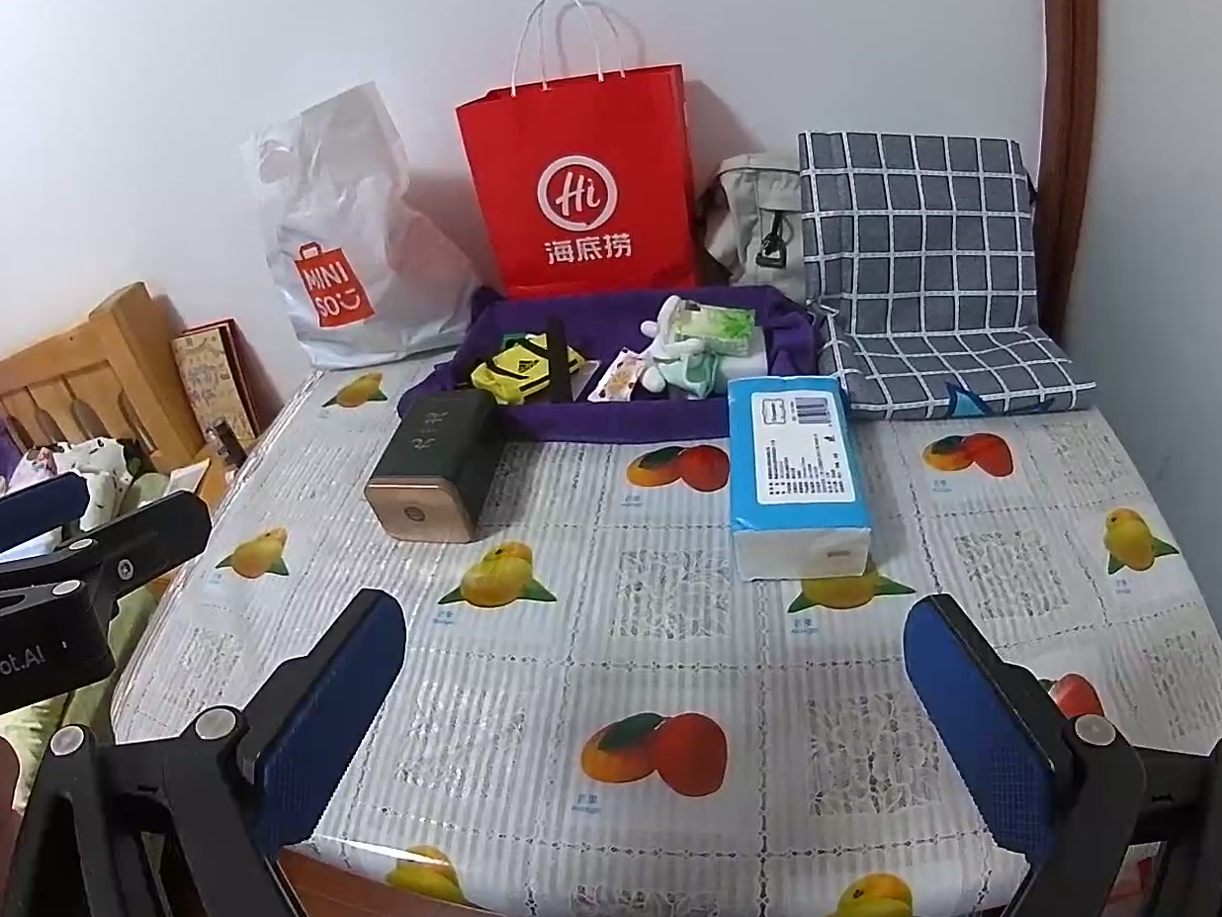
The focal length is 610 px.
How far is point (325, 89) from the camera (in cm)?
62.8
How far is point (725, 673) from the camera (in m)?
0.348
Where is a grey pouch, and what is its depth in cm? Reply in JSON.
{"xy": [755, 199], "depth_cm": 61.3}
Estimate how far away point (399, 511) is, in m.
0.440
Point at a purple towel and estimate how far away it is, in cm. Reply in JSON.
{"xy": [602, 324], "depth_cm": 66.3}
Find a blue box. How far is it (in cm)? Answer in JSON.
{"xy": [800, 516], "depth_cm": 36.8}
